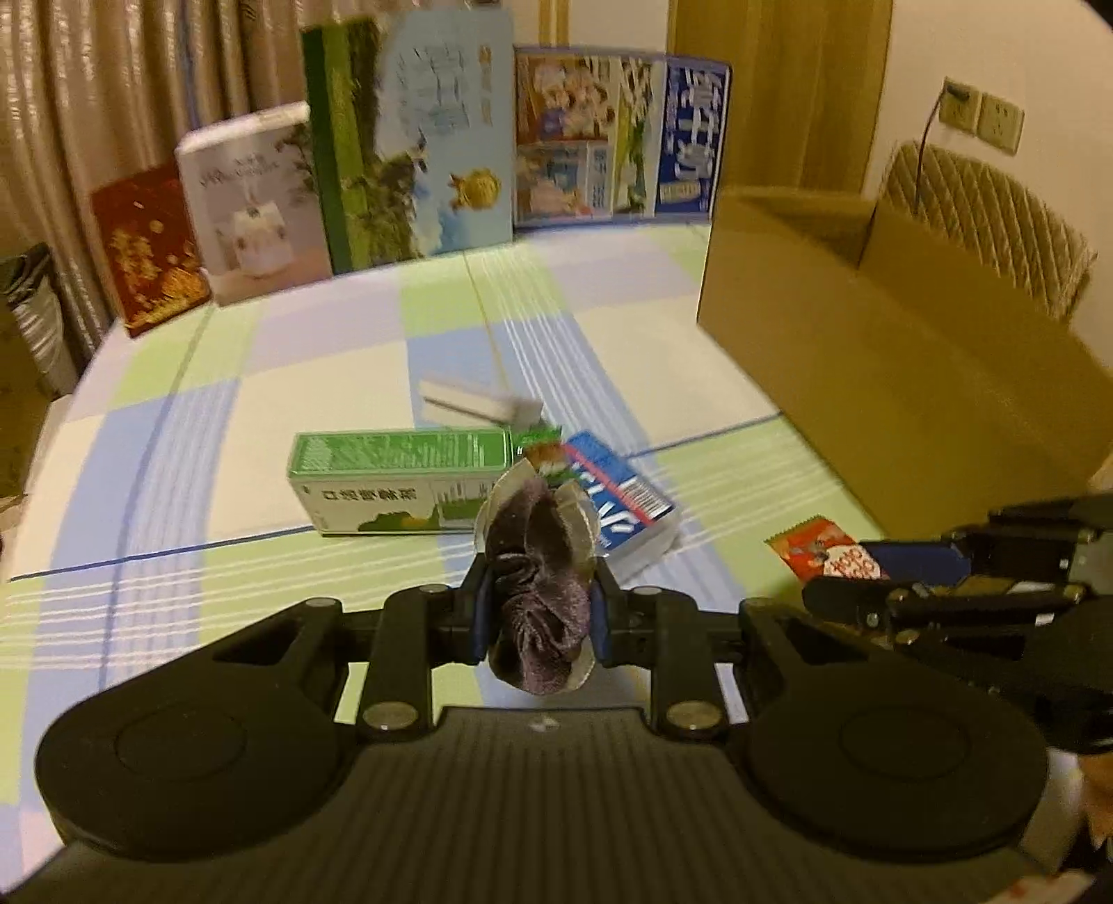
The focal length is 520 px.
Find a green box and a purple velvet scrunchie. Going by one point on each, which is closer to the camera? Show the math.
Green box: at (384, 481), depth ≈ 24.5 cm
Purple velvet scrunchie: at (542, 603), depth ≈ 12.9 cm
Depths: 12.9 < 24.5
Closer: purple velvet scrunchie
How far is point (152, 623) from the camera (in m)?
0.222
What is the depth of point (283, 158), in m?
0.391
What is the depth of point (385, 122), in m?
0.408
